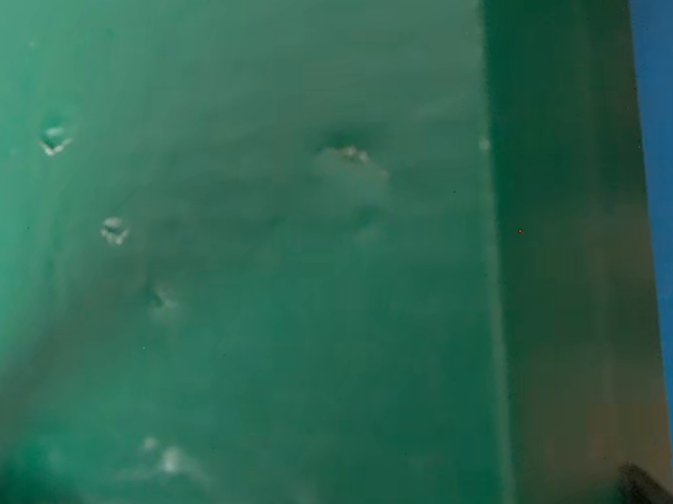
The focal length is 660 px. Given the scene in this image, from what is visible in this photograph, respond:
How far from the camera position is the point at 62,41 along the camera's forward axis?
0.089m

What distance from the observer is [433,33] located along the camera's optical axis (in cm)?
6.4

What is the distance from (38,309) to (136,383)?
20mm

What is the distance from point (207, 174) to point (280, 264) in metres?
0.014

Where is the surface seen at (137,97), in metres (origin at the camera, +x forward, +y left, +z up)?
(0.082, 0.026, 0.019)

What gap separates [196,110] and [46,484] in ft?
0.169

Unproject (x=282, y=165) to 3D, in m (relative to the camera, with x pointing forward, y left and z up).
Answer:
(0.073, 0.006, 0.009)

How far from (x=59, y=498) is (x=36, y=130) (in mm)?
47

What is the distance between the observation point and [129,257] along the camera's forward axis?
0.273ft

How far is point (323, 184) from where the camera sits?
0.070m

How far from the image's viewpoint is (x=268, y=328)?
7.4 centimetres

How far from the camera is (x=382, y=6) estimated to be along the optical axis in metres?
0.066

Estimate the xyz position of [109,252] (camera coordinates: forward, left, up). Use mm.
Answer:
(85, 30, 0)

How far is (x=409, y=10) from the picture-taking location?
0.065 meters

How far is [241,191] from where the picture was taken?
0.248ft

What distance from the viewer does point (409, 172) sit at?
6.6cm
